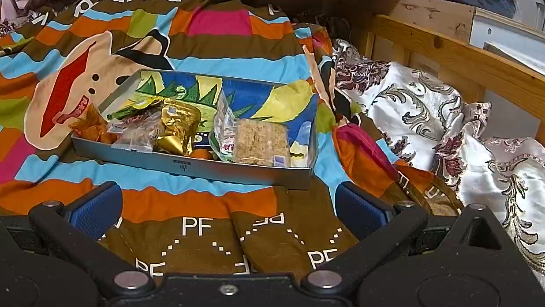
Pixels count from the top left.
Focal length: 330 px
In image coordinates where x increases rightward, what sign, negative or positive, does the horizontal displacement from the orange wrapped snack to the gold foil packet at pixel [178, 129] have?
A. negative
B. positive
B
If I put my fingers on the right side of the orange wrapped snack, from the camera's view, are they between the orange wrapped snack and the gold foil packet at pixel [178, 129]?
A. yes
B. no
A
